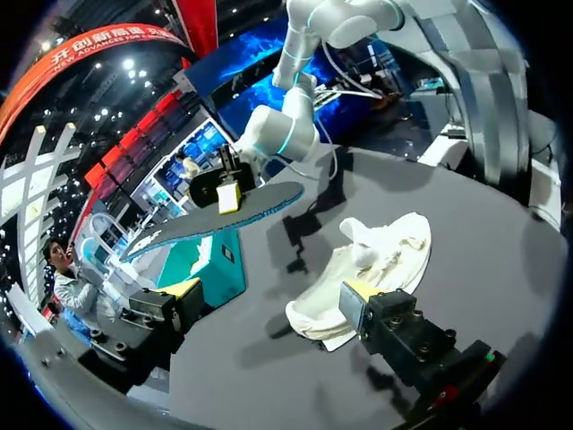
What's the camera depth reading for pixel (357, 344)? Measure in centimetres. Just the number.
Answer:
23.4
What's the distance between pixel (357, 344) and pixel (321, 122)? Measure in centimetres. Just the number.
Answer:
276.0
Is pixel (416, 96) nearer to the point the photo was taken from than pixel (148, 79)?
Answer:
Yes.
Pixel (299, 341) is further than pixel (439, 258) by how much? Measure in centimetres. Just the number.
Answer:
5.7
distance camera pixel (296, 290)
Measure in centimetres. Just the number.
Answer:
39.6
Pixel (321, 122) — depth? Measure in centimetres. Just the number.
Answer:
247.2
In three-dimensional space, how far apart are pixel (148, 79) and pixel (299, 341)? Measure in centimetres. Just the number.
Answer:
633.4
